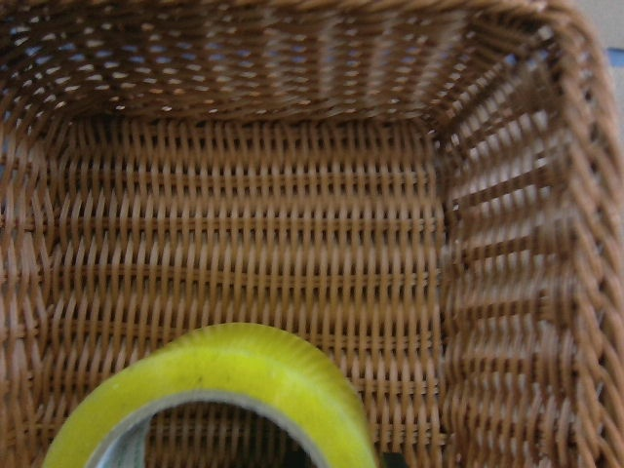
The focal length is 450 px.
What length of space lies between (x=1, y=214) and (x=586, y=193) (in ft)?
0.699

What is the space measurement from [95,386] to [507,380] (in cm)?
16.7

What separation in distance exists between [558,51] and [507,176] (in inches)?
1.81

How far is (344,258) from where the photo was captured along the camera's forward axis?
0.661 ft

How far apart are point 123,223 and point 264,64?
0.302 feet

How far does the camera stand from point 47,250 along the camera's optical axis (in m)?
0.197

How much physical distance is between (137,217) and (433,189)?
132 millimetres

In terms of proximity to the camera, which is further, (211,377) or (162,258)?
(162,258)

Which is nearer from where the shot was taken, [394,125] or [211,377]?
[211,377]

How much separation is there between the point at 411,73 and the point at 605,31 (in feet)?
0.385

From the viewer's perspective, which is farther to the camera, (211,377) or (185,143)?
(185,143)

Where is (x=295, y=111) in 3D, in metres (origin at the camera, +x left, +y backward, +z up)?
(0.007, -0.202, 0.056)

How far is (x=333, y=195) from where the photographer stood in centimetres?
20.5

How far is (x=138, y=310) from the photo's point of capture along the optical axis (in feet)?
0.654

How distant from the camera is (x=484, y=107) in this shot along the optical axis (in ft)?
0.599

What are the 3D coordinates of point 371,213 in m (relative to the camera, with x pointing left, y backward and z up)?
(-0.027, -0.207, 0.011)

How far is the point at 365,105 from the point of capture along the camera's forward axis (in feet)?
0.652

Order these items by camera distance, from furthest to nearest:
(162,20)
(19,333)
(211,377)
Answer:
(19,333)
(162,20)
(211,377)

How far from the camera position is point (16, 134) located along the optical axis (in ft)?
0.600

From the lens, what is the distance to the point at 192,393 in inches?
5.10

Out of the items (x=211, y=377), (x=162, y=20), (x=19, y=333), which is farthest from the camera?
(x=19, y=333)

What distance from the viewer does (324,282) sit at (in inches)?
7.85

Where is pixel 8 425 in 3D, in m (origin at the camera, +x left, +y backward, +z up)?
(0.122, -0.180, -0.076)
